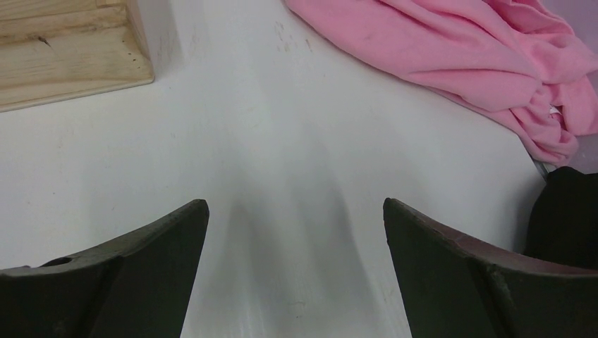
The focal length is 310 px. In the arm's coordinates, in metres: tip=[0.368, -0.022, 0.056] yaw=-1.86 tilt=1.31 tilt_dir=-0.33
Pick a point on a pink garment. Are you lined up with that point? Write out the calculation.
Pink garment: at (493, 52)
Going straight down, the gripper lands at: (283, 226)
Error right in the picture ≈ 0.155 m
Error up in the picture ≈ 0.132 m
Picture right, in the arm's axes = (cos(yaw), sin(yaw)) = (cos(-1.86), sin(-1.86)) = (-0.285, -0.958)
Picture up, in the arm's axes = (-sin(yaw), cos(yaw)) = (0.958, -0.285)
Move = error right × picture right + error up × picture up = 0.155 × (-0.285, -0.958) + 0.132 × (0.958, -0.285) = (0.082, -0.186) m
Goal = tip + move = (0.368, -0.022) + (0.082, -0.186) = (0.450, -0.208) m
Distance to move = √(0.082² + (-0.186)²) = 0.203 m
Lined up (within 0.02 m)? 0.203 ≥ 0.02, so no
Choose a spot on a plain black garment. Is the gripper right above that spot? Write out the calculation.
Plain black garment: at (561, 242)
Going straight down, the gripper lands at: (283, 226)
Error right in the picture ≈ 0.159 m
Error up in the picture ≈ -0.012 m
Picture right, in the arm's axes = (cos(yaw), sin(yaw)) = (cos(-1.86), sin(-1.86)) = (-0.285, -0.958)
Picture up, in the arm's axes = (-sin(yaw), cos(yaw)) = (0.958, -0.285)
Move = error right × picture right + error up × picture up = 0.159 × (-0.285, -0.958) + (-0.012) × (0.958, -0.285) = (-0.057, -0.149) m
Goal = tip + move = (0.368, -0.022) + (-0.057, -0.149) = (0.311, -0.171) m
Distance to move = √((-0.057)² + (-0.149)²) = 0.160 m
Lined up (within 0.02 m)? 0.160 ≥ 0.02, so no
